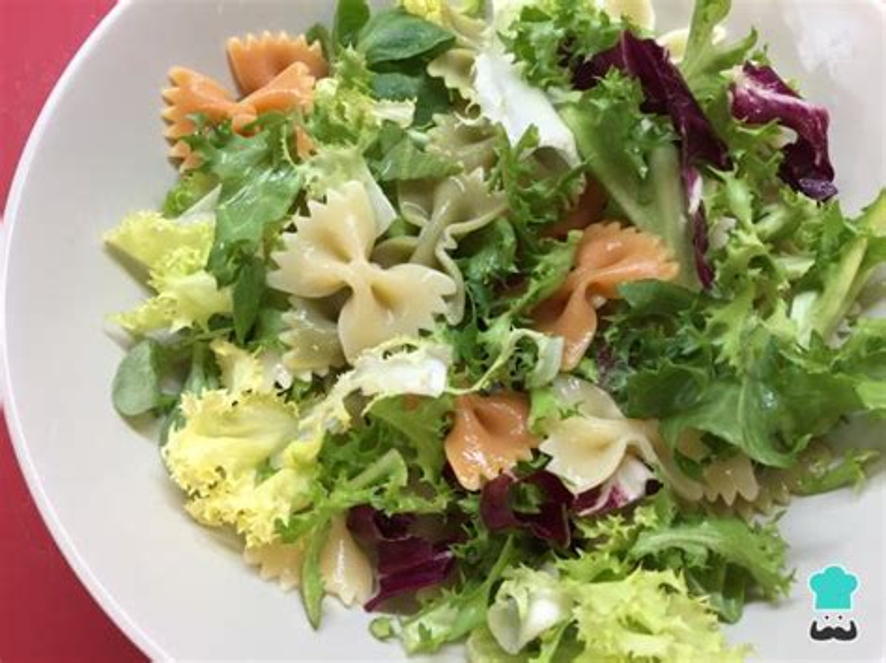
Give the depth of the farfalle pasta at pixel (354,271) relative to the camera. 398 mm
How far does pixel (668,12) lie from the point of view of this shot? 440 mm
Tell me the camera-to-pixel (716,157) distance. 403 mm
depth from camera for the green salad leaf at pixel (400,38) 422 mm
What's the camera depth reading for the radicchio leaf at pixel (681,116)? 399 mm
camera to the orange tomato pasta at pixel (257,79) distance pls 434 mm
